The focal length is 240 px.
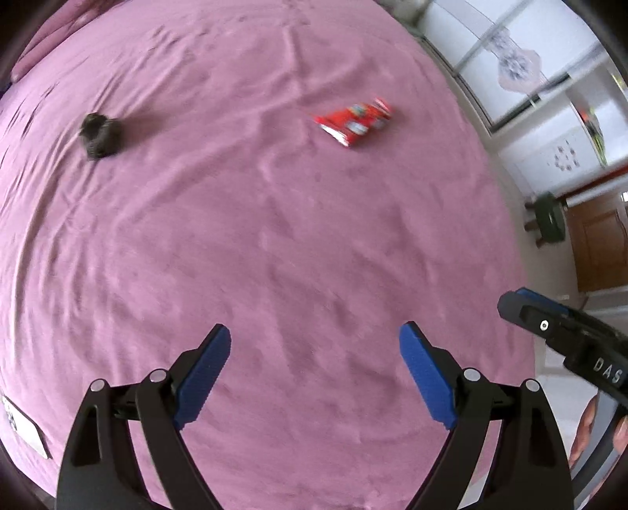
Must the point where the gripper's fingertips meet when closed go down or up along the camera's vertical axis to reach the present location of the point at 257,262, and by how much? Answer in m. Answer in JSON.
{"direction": "up", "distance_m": 0.035}

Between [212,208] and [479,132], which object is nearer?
[212,208]

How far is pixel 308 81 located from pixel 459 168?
0.25m

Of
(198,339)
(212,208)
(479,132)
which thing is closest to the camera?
(198,339)

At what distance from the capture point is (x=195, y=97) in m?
0.23

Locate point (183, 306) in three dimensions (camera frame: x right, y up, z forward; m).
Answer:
(-0.117, -0.040, 0.192)

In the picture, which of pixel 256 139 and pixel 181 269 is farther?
pixel 256 139

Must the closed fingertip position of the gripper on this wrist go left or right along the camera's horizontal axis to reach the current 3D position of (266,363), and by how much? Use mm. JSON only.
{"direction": "left", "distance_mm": 42}

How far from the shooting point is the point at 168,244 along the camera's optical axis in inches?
7.80

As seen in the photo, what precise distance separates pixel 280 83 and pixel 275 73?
2.5 cm

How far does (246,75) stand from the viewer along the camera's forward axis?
0.24 meters

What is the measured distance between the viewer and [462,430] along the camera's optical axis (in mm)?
45

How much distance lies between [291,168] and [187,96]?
0.602 feet

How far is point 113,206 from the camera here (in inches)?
7.43

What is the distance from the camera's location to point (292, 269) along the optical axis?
21.8 centimetres

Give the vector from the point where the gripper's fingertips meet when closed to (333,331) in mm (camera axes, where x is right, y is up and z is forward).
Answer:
(17, -28, 84)

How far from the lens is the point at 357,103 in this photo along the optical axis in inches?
10.67

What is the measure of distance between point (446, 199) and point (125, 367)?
41.9 cm

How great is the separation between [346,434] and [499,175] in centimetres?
162.0

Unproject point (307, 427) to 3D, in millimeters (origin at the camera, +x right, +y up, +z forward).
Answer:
(-7, -158, 193)

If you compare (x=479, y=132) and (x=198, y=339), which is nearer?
(x=198, y=339)

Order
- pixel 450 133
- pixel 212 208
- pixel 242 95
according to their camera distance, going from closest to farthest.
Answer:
pixel 212 208 < pixel 242 95 < pixel 450 133

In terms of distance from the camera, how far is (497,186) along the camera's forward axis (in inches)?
12.86

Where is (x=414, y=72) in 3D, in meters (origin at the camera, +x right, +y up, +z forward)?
(0.188, 0.358, 0.322)

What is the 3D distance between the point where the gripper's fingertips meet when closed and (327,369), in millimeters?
100

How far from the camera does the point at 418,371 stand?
89 mm

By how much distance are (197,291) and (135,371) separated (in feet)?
0.36
